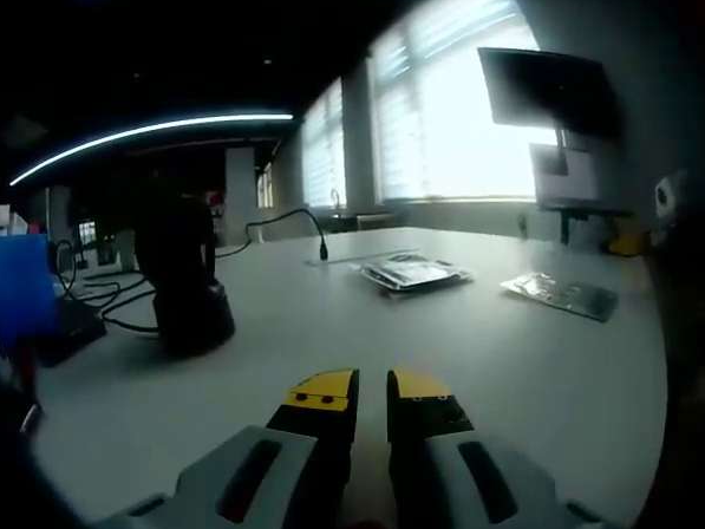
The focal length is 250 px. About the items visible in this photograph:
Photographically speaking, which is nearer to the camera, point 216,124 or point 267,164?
point 216,124

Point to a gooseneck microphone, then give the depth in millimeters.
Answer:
(324, 253), 562 millimeters

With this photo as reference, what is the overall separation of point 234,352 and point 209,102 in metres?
4.03

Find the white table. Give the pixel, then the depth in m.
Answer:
[333, 331], 0.236 m

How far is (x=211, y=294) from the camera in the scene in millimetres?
205

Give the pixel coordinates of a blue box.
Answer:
(17, 283)

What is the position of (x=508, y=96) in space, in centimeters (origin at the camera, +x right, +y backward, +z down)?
(58.8, -65.2, -64.6)

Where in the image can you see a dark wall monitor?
(546, 89)

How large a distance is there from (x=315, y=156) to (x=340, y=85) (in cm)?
123.0

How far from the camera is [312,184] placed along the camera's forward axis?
380.8 cm

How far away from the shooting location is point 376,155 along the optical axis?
2239 mm

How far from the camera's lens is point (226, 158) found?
4434 millimetres

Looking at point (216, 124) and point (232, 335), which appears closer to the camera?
point (232, 335)

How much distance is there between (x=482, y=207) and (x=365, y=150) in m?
1.43

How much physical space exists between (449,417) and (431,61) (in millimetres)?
2282

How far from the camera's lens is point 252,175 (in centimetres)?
477.9

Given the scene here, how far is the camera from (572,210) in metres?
0.60

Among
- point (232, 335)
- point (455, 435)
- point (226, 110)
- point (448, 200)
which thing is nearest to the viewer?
point (455, 435)

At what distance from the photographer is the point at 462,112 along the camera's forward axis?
4.527 ft

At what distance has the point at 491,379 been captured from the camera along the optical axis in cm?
14.1

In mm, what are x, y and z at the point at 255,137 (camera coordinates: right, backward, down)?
(-1957, -4267, -2521)
